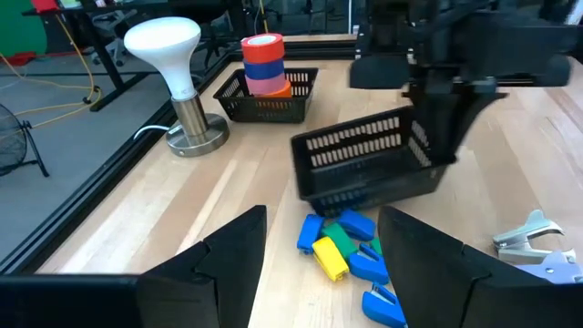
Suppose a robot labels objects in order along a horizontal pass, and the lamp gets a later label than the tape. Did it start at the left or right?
right

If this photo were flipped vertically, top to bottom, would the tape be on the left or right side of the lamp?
right

